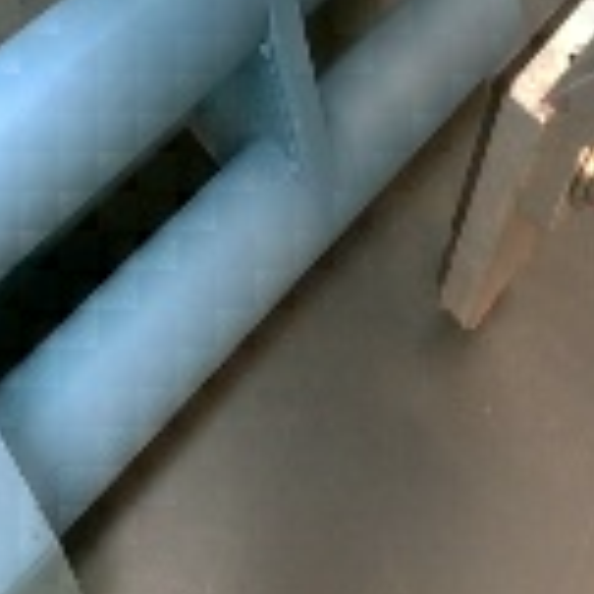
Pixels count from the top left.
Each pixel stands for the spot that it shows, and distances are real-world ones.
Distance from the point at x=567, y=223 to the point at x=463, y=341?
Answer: 29 millimetres
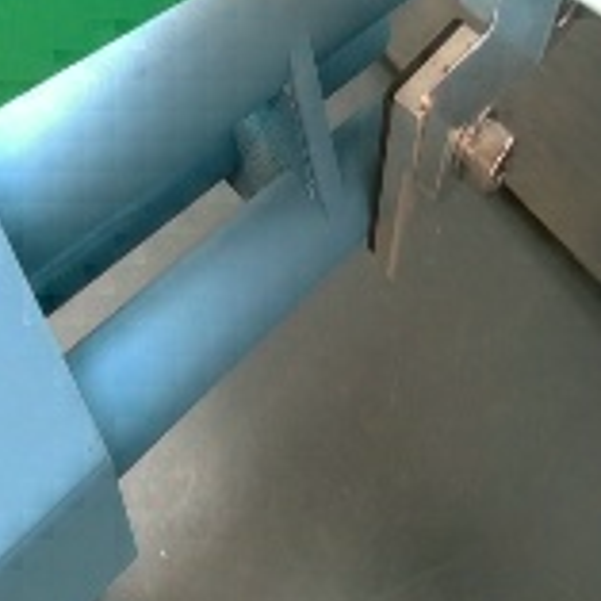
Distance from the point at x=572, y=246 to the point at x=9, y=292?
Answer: 223 millimetres
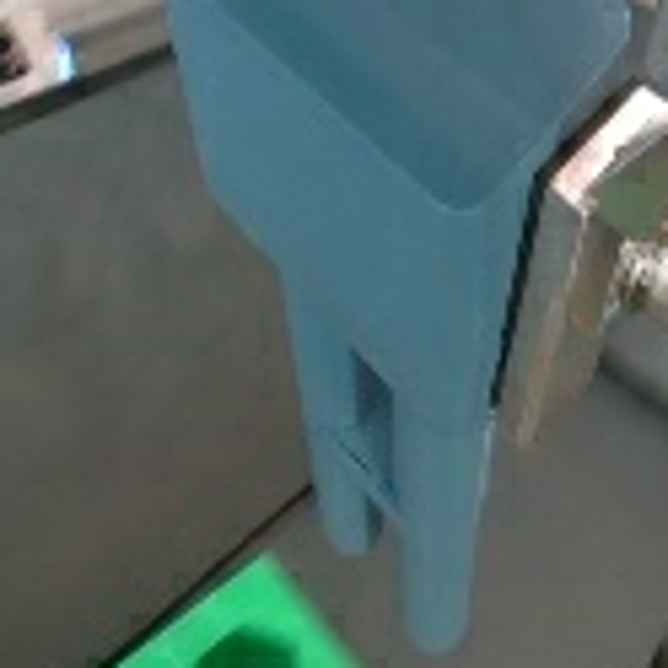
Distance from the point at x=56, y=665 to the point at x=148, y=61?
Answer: 261 millimetres
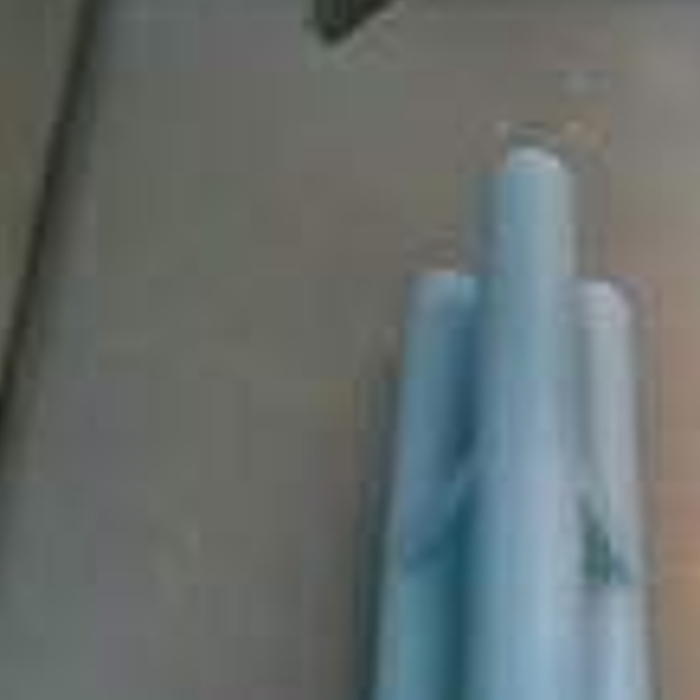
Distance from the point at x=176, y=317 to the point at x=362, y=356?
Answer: 44 millimetres
